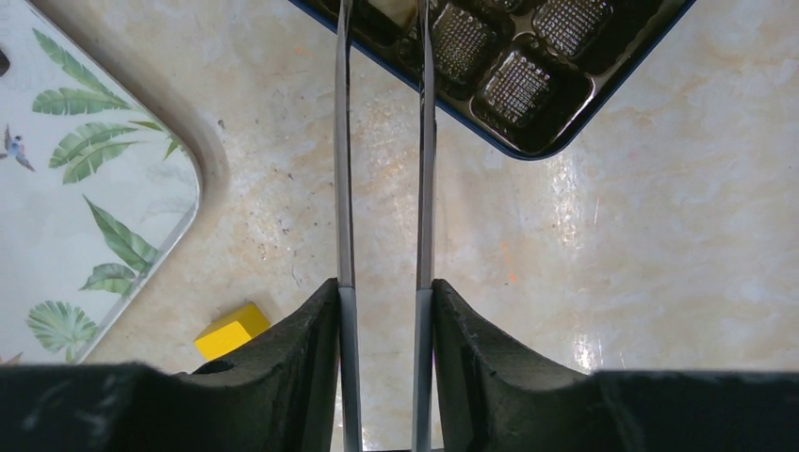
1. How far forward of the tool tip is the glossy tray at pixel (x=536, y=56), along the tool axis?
About 13.2 cm, forward only.
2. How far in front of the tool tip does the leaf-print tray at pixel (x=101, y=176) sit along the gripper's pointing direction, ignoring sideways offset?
13.7 cm.
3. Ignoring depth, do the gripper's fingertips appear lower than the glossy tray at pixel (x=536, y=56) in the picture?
Yes.
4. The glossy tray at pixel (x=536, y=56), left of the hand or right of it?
The glossy tray at pixel (x=536, y=56)? right.
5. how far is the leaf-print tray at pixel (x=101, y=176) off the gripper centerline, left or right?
About 21.2 cm left, I think.
